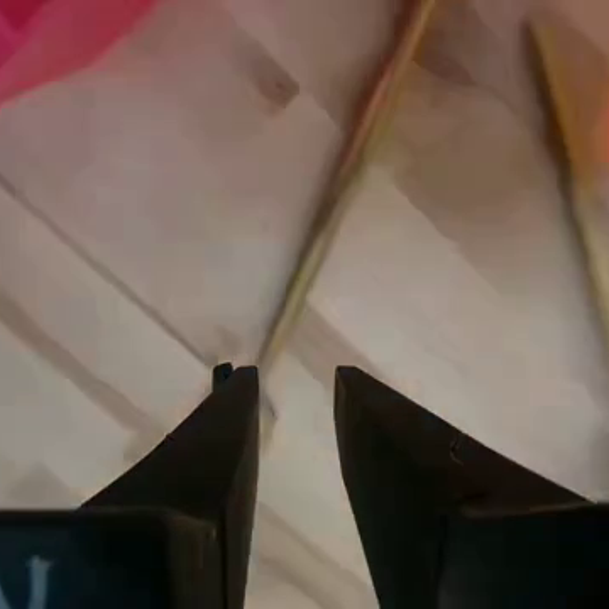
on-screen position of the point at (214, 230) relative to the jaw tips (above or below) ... Above
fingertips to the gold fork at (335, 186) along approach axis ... 0.067m
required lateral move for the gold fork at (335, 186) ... Right
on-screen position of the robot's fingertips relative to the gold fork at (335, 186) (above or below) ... Below
